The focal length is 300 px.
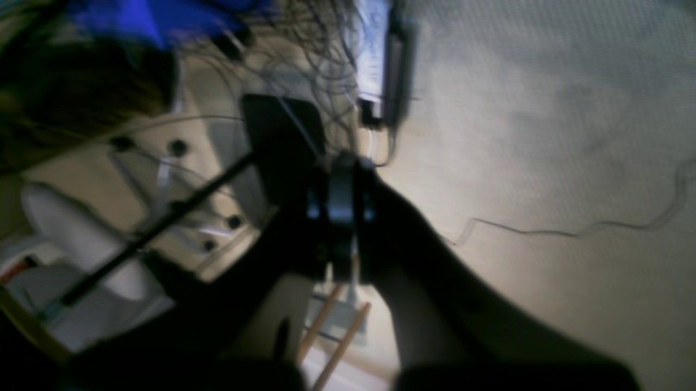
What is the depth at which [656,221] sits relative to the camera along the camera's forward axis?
322 millimetres

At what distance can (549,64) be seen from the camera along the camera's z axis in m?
0.286

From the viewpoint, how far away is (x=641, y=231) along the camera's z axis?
0.333 meters

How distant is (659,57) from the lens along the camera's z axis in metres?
0.249

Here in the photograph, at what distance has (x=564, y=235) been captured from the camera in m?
0.374

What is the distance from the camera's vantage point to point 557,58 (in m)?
0.281

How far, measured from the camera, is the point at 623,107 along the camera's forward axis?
0.279 metres
